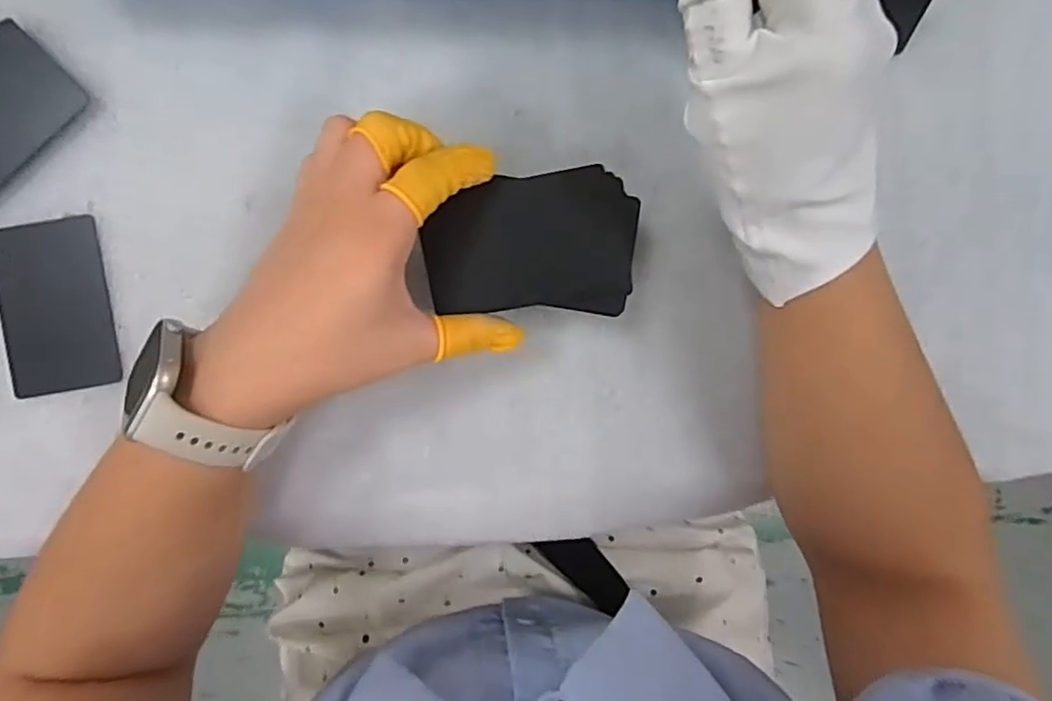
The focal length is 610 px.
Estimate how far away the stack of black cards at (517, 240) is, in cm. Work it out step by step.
Edge pixels: (420, 237), (637, 237)
Real span ~ 9.7 cm
Apparent span = 637 - 420 = 217 px
Distance from the camera = focal length * real span / apparent span = 610 * 9.7 / 217 = 27.3 cm
